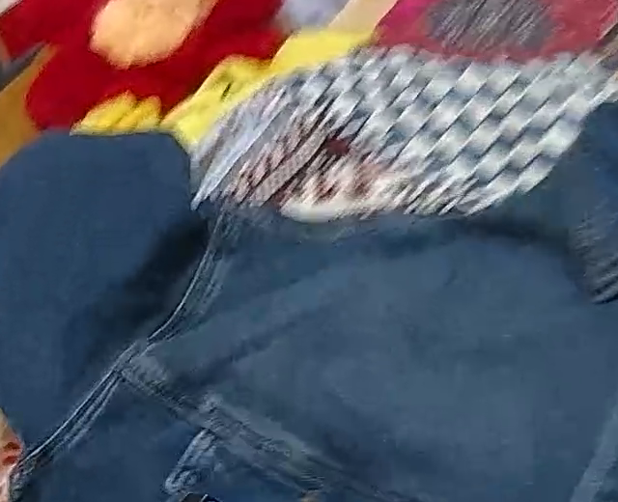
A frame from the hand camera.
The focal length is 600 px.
Quick sanity check: pixel (482, 134) more than 40 centimeters out from the camera? no
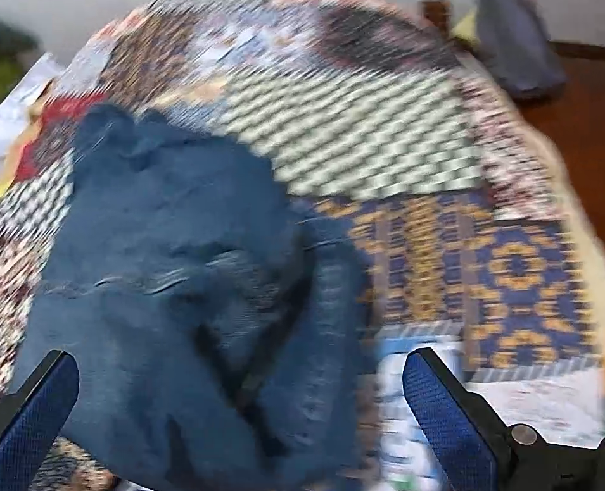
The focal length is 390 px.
Quick sanity check: pixel (322, 2) more than 29 centimeters out from the camera? yes
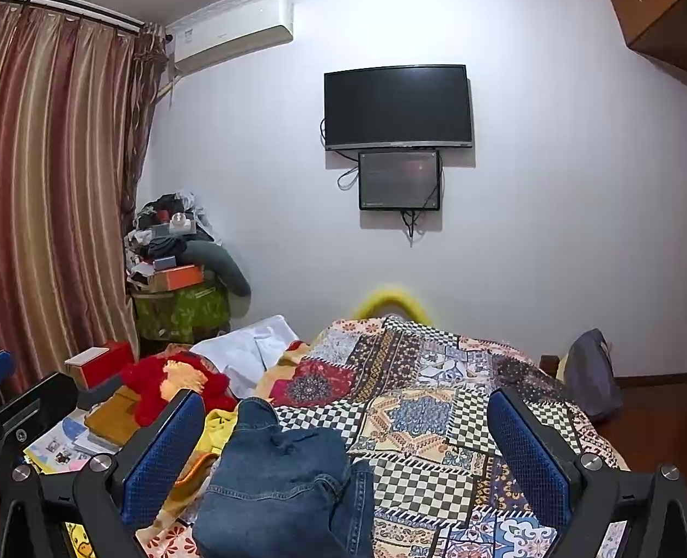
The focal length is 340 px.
Quick sanity check: pixel (199, 512) more than 70 centimeters out from the camera? no
